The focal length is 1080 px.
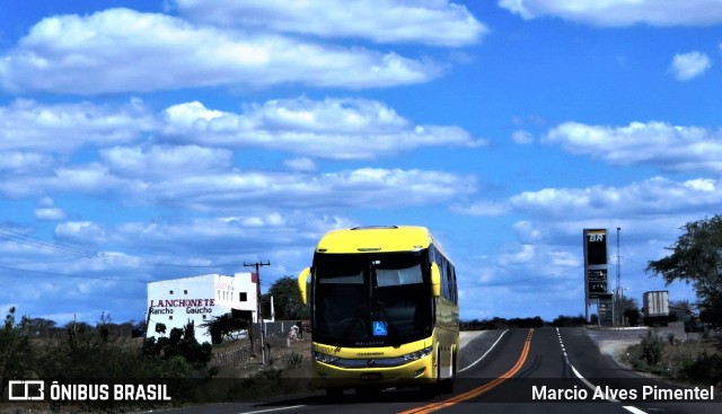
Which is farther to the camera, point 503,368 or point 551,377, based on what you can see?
point 503,368

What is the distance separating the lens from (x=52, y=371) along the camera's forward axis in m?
30.2

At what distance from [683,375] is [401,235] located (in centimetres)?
2631

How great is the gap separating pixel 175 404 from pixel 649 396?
14463mm

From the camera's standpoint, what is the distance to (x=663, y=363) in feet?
204

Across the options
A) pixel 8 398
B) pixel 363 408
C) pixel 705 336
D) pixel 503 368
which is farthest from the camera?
pixel 503 368

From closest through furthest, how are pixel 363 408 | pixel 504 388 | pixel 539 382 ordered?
pixel 363 408 < pixel 504 388 < pixel 539 382

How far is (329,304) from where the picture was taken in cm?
2745

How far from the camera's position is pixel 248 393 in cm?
3991

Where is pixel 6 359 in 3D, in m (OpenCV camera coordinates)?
(-9.74, 4.18, 29.67)

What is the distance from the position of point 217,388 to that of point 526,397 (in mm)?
13983

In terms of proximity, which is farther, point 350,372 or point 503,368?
point 503,368

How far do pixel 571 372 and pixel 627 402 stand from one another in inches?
1165

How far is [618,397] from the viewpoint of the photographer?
3084 centimetres

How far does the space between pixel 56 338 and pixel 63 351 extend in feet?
5.98

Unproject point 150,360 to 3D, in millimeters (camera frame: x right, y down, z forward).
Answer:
(-7738, 5642, 39750)

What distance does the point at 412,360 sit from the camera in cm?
2684

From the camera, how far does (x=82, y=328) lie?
32.8 meters

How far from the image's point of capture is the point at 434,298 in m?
27.8

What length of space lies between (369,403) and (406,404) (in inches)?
59.2

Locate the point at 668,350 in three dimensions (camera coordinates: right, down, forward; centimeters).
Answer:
(1977, 921, 6950)

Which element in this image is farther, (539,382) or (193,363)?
(193,363)

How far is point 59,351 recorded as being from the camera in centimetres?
3114
